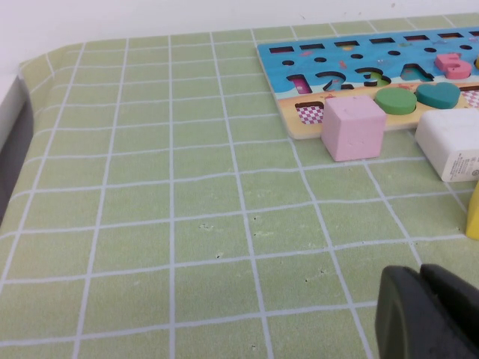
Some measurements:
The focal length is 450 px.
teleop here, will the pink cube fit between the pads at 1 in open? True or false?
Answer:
false
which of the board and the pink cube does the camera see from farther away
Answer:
the board
